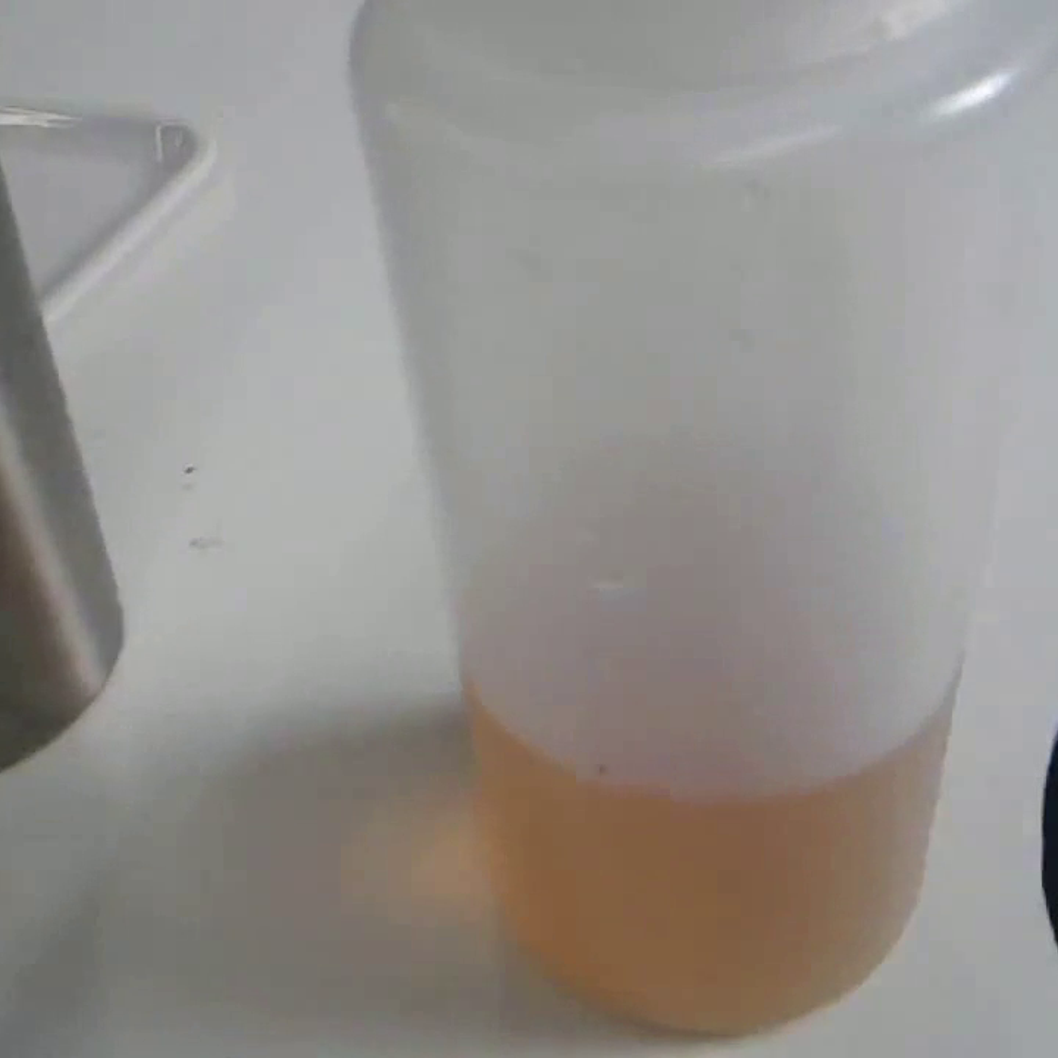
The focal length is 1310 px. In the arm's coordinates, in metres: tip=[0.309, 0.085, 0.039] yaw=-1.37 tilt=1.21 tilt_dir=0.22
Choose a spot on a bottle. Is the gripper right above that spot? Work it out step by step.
Bottle: at (739, 769)
Going straight down, the gripper lands: below the picture
Gap right in the picture ≈ 0.027 m
Gap up in the picture ≈ 0.024 m
Picture right, in the arm's axes = (cos(yaw), sin(yaw)) = (cos(-1.37), sin(-1.37)) = (0.199, -0.980)
Picture up, in the arm's axes = (-sin(yaw), cos(yaw)) = (0.980, 0.199)
Move = gap right × picture right + gap up × picture up = 0.027 × (0.199, -0.980) + 0.024 × (0.980, 0.199) = (0.029, -0.022) m
Goal = tip + move = (0.309, 0.085) + (0.029, -0.022) = (0.338, 0.063) m
Length of the move = √(0.029² + (-0.022)²) = 0.036 m
Lined up (within 0.02 m)? 0.036 ≥ 0.02, so no
